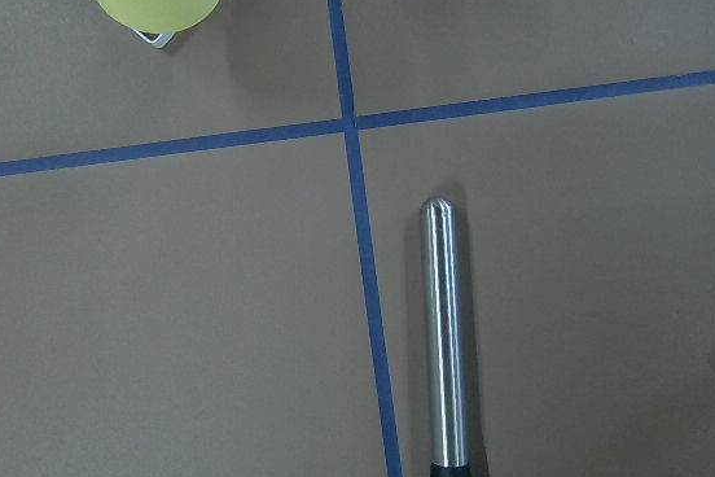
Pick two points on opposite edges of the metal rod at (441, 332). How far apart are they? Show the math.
Actual size ≈ 2.1 cm
Endpoints: (427, 333), (459, 332)
Apparent size = √((459 - 427)² + (333 - 332)²) = 32 px
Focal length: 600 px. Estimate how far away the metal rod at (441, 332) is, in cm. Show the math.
Distance from the camera = focal length · actual size / apparent size = 600 · 2.1 / 32 = 39.4 cm
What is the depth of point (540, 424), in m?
0.411
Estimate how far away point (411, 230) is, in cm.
42.1
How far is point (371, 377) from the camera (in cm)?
41.6
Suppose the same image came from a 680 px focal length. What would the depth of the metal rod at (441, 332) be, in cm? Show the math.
Distance from the camera = focal length · actual size / apparent size = 680 · 2.1 / 32 = 44.6 cm
